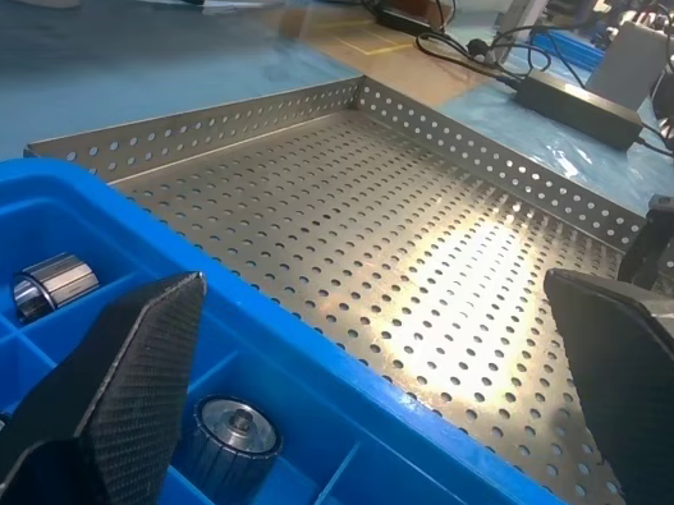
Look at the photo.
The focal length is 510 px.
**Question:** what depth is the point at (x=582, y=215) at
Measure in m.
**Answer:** 0.490

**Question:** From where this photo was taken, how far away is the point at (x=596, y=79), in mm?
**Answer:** 1107

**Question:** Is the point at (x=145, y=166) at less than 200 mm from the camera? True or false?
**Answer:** False

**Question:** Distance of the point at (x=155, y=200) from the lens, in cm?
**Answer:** 31.4

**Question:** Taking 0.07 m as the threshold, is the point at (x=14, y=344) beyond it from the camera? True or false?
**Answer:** True

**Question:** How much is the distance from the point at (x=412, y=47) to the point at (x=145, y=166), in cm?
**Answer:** 72.1

